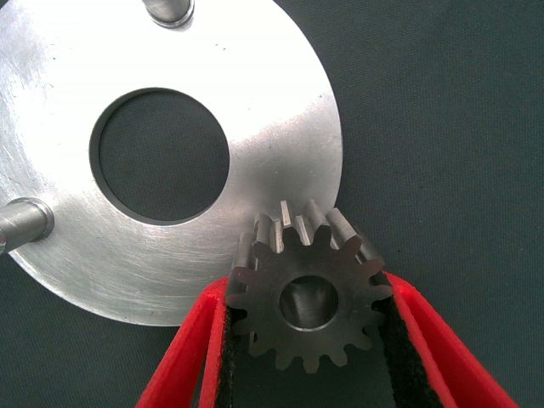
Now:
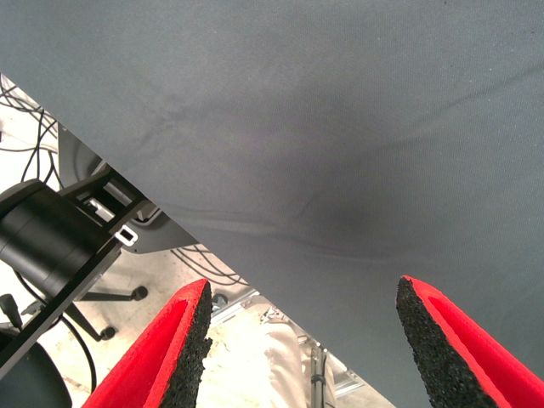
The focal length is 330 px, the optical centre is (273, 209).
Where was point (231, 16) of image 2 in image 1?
out of view
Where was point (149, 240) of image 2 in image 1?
out of view
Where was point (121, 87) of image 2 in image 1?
out of view
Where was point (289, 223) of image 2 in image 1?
out of view
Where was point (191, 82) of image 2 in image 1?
out of view
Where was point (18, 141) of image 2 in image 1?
out of view
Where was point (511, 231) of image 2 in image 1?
out of view
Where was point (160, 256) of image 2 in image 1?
out of view
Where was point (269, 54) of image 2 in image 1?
out of view
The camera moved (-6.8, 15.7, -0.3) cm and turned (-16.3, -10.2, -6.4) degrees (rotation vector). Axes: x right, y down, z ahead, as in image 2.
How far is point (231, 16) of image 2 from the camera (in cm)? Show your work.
Same point in image 1: out of view, so can't triangulate
Estimated depth ≈ 19.2 cm
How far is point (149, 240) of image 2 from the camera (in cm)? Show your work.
Same point in image 1: out of view, so can't triangulate
Estimated depth ≈ 98.4 cm
